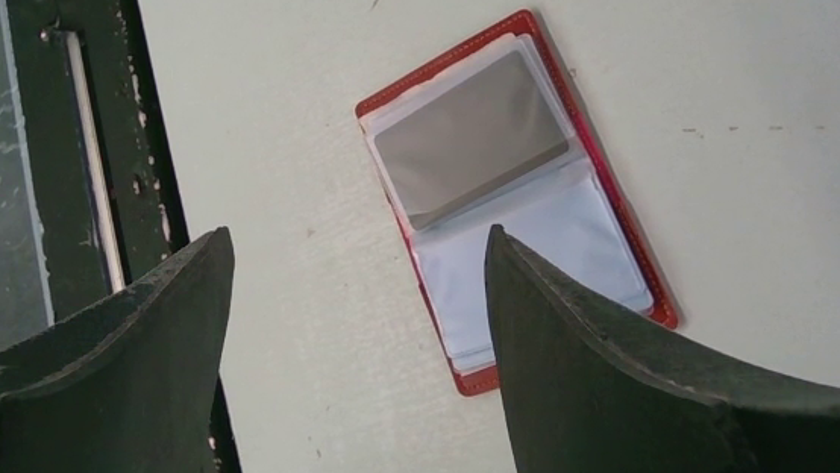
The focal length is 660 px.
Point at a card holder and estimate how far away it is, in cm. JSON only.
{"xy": [488, 158], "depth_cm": 30.7}
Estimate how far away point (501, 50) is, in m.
0.31
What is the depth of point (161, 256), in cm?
41.8
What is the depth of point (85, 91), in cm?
47.1
